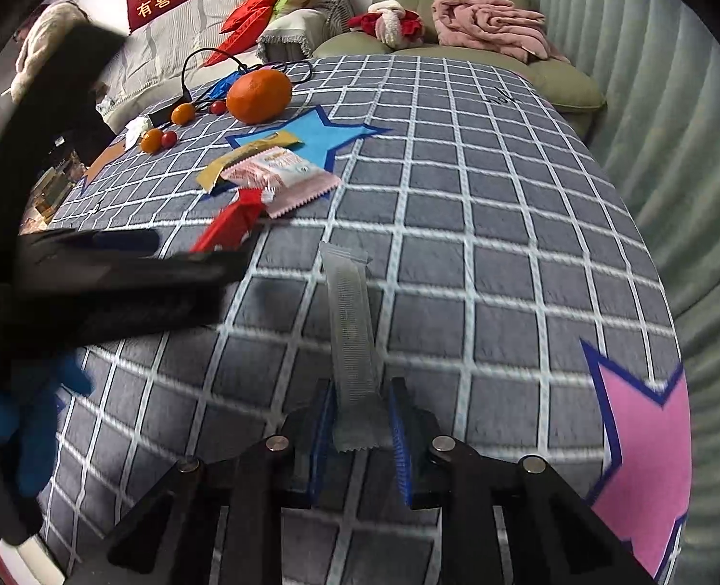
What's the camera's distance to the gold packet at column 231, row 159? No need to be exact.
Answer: approximately 21 cm
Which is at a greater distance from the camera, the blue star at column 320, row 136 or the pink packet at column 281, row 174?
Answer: the blue star
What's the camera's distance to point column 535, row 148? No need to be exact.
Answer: approximately 22 cm
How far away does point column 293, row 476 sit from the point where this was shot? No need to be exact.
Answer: approximately 6 cm
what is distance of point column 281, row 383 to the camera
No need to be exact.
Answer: approximately 13 cm
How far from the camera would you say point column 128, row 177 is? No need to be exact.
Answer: approximately 27 cm
